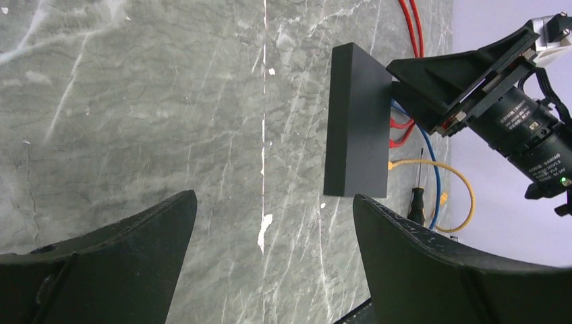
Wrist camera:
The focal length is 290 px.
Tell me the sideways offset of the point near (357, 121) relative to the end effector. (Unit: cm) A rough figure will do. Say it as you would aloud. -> right eight centimetres
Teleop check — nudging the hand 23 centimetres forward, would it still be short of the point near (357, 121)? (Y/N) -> N
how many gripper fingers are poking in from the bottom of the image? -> there are two gripper fingers coming in from the bottom.
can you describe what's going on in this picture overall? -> two dark gripper fingers reach in from the bottom over a grey, scuffed surface with streaky marks on it. a black block-shaped object sits to the right of the middle, with part of a black robotic-looking device next to it. red, blue and yellow cables and a screwdriver-like tool are over on the right side.
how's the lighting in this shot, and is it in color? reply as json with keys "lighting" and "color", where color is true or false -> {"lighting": "fairly even, no harsh shadows", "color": true}
